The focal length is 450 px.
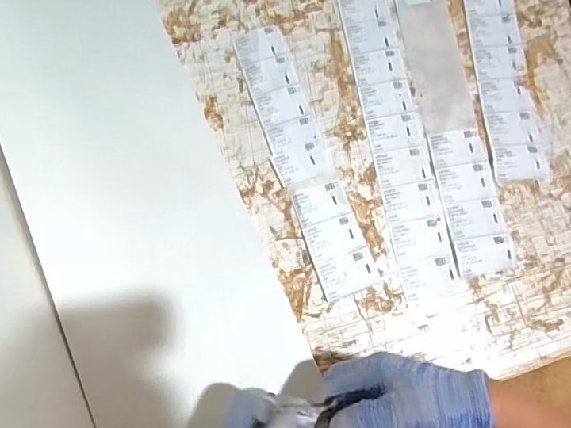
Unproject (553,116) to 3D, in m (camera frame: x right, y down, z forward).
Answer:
(0.305, -0.110, 0.517)

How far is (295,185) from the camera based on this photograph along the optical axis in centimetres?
49.9

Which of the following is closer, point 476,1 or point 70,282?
point 70,282

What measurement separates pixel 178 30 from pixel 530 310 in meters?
0.508

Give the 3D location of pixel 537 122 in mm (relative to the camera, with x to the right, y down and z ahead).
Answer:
(286, -104, 517)

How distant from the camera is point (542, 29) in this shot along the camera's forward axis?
543mm

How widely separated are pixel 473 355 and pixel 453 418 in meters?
0.174

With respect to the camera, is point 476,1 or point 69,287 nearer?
point 69,287

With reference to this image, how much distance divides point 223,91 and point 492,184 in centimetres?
32.3

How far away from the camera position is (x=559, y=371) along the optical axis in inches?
44.20

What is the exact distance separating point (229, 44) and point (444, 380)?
17.00 inches

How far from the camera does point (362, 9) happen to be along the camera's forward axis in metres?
0.556

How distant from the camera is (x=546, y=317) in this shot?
46.8 cm

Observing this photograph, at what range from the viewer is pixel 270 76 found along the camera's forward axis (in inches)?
21.02

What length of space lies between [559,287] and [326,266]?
9.61 inches

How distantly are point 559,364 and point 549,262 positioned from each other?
0.820 m

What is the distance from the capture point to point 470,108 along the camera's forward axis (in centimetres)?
52.2

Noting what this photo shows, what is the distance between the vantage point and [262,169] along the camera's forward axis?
51.1cm

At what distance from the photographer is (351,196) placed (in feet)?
1.647

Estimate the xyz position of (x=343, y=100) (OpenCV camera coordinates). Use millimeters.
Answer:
(68, -132, 529)

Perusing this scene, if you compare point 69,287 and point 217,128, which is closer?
point 69,287
